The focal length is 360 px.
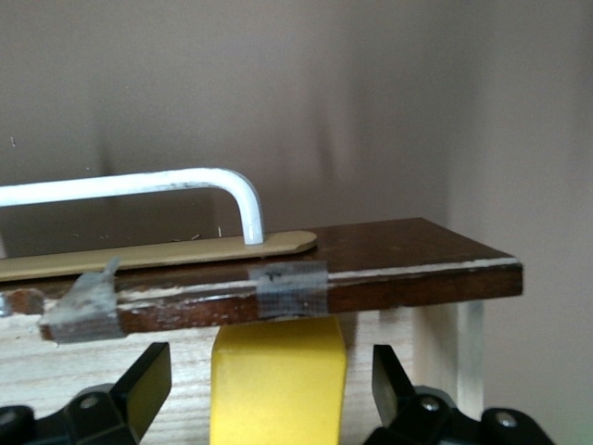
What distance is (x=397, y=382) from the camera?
0.118 m

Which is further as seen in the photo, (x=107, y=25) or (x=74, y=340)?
(x=107, y=25)

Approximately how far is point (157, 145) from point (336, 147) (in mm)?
137

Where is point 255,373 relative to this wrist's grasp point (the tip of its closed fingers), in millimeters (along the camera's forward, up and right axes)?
(-28, 3, -6)

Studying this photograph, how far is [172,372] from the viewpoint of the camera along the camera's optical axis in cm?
18.4

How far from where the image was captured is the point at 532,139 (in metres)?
0.278

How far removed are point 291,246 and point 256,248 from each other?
1.3cm

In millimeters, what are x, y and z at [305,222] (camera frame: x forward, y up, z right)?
(291, 2, 5)

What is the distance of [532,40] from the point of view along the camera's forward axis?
0.855ft

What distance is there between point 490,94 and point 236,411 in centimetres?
27.4

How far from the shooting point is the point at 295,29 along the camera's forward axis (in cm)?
25.6

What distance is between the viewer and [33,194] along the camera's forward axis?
0.413ft

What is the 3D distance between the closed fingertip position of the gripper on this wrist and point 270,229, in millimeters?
139

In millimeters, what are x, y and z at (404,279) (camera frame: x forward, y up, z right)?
(102, -16, 30)

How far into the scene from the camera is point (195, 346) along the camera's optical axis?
7.17 inches

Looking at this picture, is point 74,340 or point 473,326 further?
point 473,326

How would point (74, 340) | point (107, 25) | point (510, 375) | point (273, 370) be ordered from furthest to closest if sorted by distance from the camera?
point (510, 375) > point (107, 25) > point (273, 370) > point (74, 340)

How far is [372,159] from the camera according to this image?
280 mm

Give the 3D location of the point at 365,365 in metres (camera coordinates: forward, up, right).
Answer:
(0.192, -0.076, 0.036)

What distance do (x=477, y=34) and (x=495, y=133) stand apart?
2.90 inches

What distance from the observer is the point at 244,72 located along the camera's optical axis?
10.35 inches

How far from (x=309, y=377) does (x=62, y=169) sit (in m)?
0.256

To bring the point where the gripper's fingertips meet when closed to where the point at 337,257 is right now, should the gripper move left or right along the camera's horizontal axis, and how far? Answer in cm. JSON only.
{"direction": "right", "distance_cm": 2.4}

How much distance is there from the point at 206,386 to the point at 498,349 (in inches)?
10.60

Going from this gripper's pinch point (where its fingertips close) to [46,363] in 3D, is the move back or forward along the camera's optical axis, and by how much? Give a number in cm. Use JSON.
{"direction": "forward", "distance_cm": 1.9}

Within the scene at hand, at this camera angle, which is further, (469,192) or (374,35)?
(469,192)

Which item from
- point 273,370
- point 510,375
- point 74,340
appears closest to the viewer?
point 74,340
